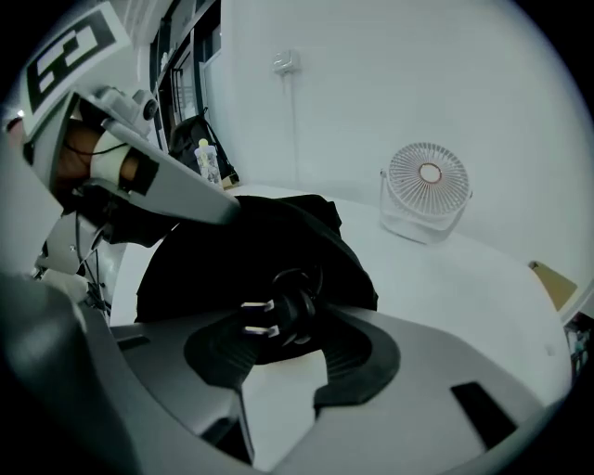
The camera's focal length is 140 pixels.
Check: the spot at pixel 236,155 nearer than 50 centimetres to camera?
no
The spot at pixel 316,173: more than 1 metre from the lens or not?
no
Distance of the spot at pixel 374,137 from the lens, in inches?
The camera is 13.4 inches from the spot at pixel 374,137.
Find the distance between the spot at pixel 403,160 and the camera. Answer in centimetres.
Roughly 19.6 centimetres.
